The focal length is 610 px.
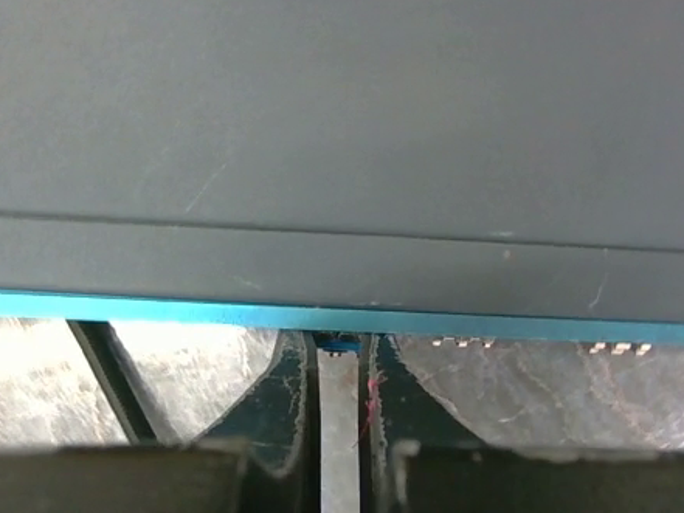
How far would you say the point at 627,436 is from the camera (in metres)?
0.18

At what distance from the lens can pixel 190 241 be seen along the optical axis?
0.12 metres

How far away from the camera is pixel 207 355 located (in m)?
0.17

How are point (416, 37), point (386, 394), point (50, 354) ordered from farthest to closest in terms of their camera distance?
point (50, 354)
point (416, 37)
point (386, 394)

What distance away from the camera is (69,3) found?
0.385ft

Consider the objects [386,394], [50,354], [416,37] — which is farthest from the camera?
[50,354]

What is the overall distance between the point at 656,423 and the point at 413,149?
0.12 meters

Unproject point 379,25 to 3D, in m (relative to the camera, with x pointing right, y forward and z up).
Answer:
(0.007, 0.121, 0.046)

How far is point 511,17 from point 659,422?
0.13m

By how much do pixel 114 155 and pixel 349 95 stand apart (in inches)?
1.90

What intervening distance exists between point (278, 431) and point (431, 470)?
0.171ft

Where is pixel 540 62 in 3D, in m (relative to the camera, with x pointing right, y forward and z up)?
(0.041, 0.123, 0.040)

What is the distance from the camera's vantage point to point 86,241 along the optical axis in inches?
4.80

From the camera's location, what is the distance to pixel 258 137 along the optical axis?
0.12m

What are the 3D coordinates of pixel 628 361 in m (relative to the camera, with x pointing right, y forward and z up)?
(0.086, 0.181, -0.032)

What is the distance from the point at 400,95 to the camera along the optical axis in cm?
12.2

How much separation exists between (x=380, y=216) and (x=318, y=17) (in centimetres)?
4.1

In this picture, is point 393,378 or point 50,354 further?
point 50,354

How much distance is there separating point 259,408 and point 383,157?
0.06m

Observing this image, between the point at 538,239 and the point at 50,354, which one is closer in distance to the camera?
the point at 538,239

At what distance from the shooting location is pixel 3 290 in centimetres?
12.2

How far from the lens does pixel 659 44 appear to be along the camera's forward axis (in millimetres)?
124
